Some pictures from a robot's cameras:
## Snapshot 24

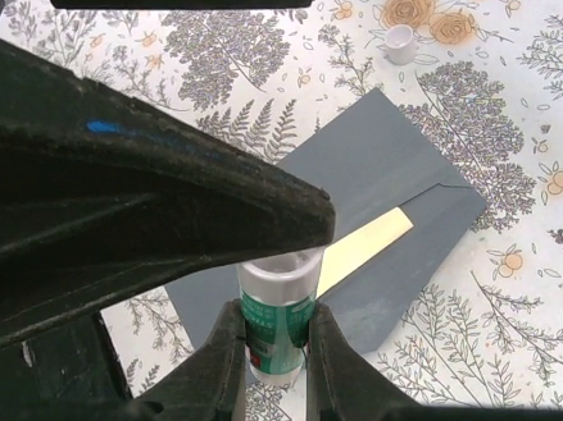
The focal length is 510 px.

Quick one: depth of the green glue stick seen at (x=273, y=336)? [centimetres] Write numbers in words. Thirteen centimetres.
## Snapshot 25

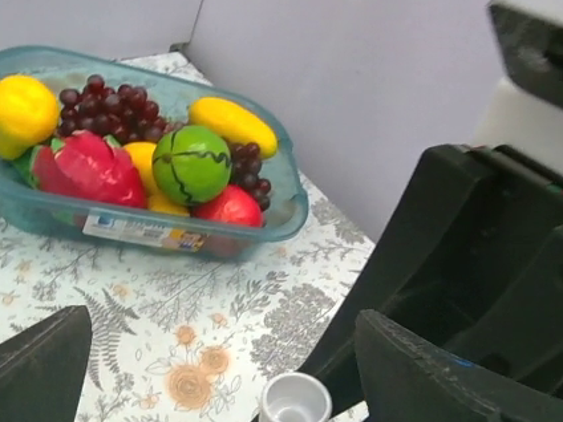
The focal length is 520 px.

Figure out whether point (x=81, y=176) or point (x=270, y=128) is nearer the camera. Point (x=81, y=176).
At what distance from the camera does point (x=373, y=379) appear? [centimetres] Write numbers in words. Thirteen centimetres.
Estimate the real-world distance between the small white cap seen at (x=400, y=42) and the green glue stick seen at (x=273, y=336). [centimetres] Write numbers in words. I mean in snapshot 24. Thirty centimetres.
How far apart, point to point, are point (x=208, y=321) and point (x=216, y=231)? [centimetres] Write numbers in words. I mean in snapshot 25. Ten centimetres.
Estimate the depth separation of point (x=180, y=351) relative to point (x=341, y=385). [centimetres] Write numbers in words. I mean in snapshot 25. Thirty-two centimetres.
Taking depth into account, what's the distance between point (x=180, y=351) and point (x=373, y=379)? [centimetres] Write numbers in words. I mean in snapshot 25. Forty centimetres.
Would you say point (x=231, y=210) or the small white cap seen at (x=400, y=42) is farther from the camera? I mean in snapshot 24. The small white cap seen at (x=400, y=42).
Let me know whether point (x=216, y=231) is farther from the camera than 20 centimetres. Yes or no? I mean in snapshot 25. Yes.
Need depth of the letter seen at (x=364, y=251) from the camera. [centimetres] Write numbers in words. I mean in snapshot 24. Thirty-four centimetres.
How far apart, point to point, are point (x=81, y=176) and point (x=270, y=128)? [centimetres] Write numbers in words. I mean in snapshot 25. Twenty-seven centimetres.
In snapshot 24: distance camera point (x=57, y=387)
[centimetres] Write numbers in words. Thirty-nine centimetres.
